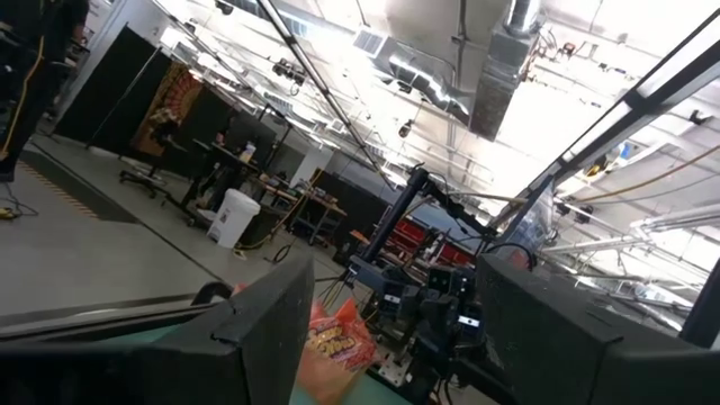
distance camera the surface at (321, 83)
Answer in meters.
5.078 m
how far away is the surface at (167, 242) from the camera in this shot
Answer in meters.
3.151 m
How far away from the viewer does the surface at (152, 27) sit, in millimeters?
4760 mm
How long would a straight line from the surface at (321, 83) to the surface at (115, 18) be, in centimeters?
253.7 cm
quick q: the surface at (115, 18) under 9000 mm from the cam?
yes
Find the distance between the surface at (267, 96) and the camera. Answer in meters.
5.317 m
